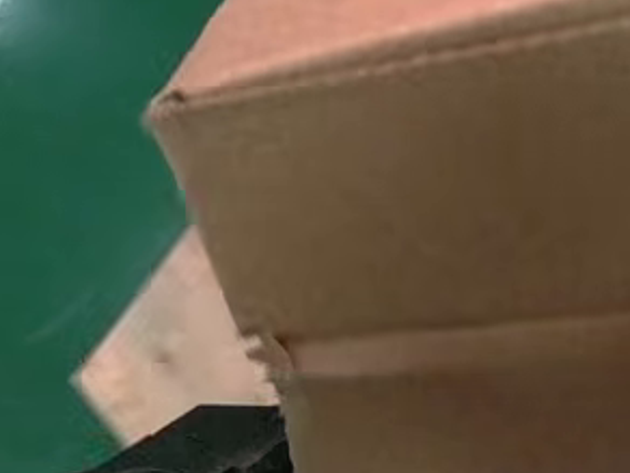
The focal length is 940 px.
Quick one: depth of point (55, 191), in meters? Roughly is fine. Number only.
0.52

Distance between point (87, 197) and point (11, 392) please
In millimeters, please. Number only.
115

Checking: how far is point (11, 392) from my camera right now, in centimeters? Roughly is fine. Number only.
53

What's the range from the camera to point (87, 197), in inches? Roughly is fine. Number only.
20

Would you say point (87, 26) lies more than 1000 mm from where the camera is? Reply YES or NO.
NO.

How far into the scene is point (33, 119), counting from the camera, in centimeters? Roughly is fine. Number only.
52

